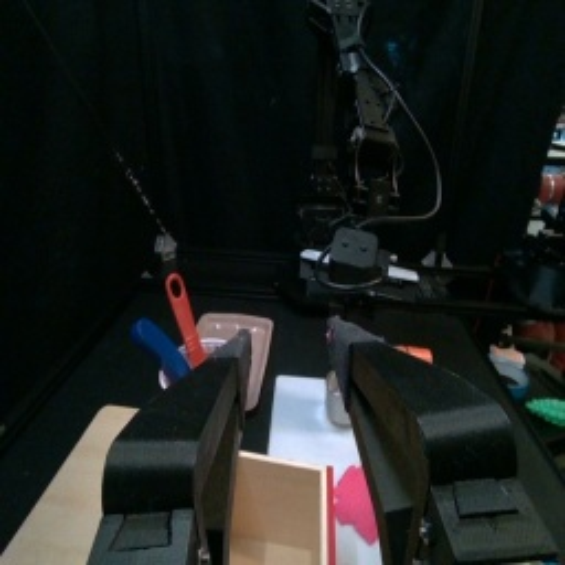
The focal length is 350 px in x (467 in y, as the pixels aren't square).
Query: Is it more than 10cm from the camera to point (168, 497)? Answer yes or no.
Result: no
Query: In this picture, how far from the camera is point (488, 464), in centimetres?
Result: around 6.4cm
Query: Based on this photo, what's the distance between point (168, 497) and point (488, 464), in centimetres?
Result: around 6.0cm
